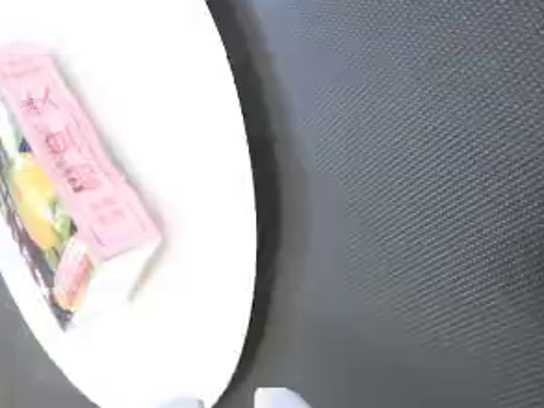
[request] Check if the surface at (420, 39) is closer to camera than the surface at (153, 221). Answer yes or no.
[reply] yes
[request] Q: distance between the surface at (505, 102) and the surface at (420, 39)?
[reply] about 0.6 inches
[request] distance the surface at (483, 51) and the surface at (153, 221)
[reply] about 3.8 inches
